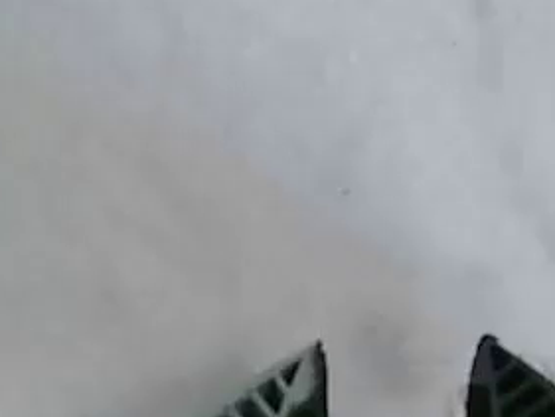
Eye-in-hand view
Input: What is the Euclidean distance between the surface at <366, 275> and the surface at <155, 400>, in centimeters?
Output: Approximately 3.8cm
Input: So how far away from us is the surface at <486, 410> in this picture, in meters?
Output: Approximately 0.110m
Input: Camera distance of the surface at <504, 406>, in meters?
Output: Approximately 0.107m
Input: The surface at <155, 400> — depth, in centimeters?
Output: Approximately 14.0cm
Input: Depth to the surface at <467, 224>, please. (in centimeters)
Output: Approximately 13.1cm
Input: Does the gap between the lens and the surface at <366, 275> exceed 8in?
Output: No
